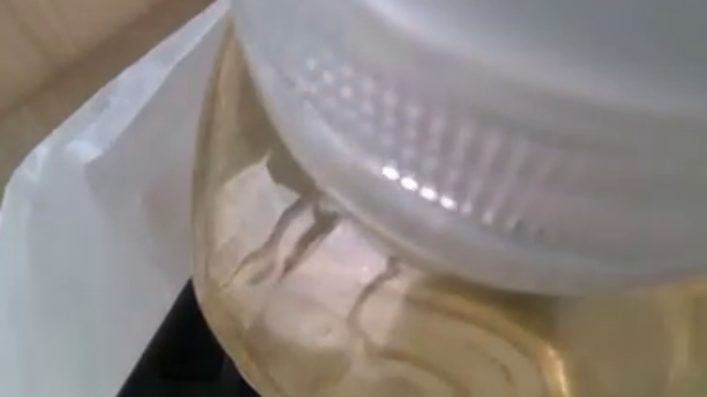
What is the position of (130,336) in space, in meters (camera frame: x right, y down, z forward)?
(-0.107, 0.066, 0.296)

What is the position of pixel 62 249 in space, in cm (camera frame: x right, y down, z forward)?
(-13.2, 2.4, 28.5)

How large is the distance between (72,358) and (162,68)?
140 mm

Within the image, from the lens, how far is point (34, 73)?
0.596m

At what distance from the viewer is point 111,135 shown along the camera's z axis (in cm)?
29.6

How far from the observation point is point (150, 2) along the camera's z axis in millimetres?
618

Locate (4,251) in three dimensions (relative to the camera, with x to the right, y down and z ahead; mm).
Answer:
(-150, 23, 270)

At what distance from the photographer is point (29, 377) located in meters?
0.255

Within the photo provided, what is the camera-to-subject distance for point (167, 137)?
305 mm

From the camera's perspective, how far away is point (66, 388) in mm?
266

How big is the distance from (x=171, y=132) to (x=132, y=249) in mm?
62

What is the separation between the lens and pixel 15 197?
0.283 metres

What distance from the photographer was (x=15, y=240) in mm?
274

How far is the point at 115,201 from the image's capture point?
0.305 meters

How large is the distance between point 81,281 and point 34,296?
2.1 cm
